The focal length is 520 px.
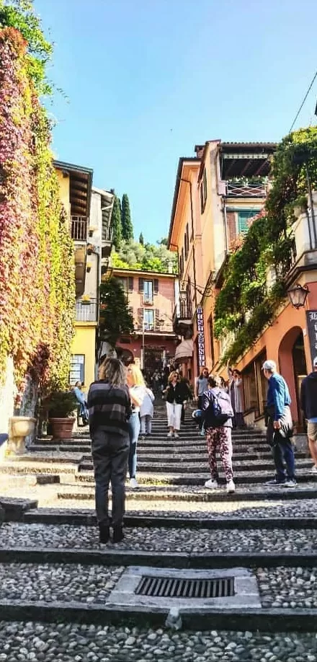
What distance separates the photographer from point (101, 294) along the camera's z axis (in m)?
33.4

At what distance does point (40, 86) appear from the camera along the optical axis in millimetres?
12961

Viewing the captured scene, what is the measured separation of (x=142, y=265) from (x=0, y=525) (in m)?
51.0

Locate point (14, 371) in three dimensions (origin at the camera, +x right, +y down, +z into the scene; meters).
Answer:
(-2.84, 0.79, 10.23)

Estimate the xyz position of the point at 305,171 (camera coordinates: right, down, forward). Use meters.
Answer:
(3.21, -3.47, 11.33)

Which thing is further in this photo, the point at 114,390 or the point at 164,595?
the point at 114,390

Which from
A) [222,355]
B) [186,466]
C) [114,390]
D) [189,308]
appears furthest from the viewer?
[189,308]

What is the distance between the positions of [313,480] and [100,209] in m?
24.9

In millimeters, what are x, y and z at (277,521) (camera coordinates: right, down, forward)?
(1182, 1894, 5191)

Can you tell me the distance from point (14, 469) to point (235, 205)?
17.1 meters

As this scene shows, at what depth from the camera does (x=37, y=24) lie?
12.3 meters

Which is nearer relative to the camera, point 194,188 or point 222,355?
point 222,355

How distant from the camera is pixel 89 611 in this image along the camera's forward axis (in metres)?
3.22

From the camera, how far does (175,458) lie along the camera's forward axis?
34.6ft

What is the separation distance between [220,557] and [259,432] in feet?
31.8

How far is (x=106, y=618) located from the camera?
321cm

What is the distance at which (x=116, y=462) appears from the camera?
477cm

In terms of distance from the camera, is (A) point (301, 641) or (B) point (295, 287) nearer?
(A) point (301, 641)

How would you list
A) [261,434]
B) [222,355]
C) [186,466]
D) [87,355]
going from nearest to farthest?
[186,466]
[261,434]
[222,355]
[87,355]

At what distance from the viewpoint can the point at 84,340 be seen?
25.7 meters

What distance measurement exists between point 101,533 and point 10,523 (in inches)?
51.6

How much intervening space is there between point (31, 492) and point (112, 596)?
344 centimetres

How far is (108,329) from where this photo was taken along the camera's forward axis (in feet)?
107
